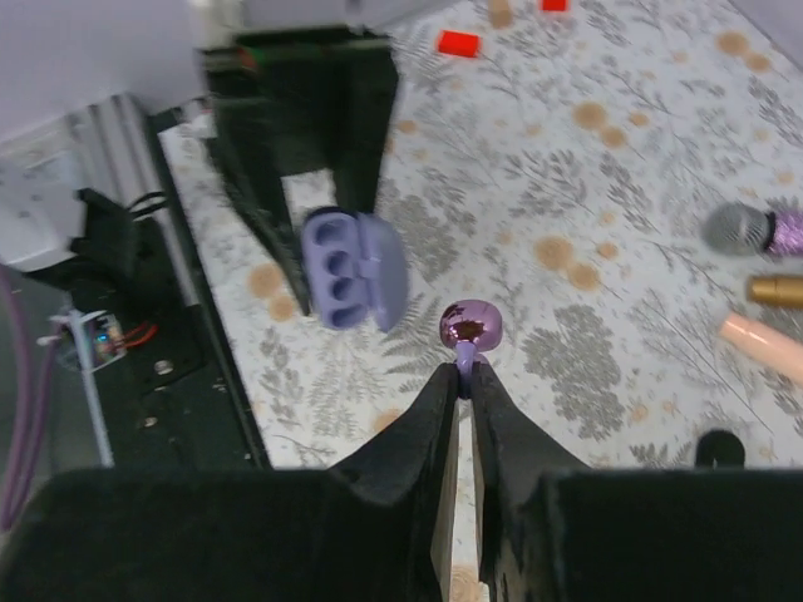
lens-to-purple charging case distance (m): 0.256
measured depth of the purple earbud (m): 0.152
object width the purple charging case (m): 0.047
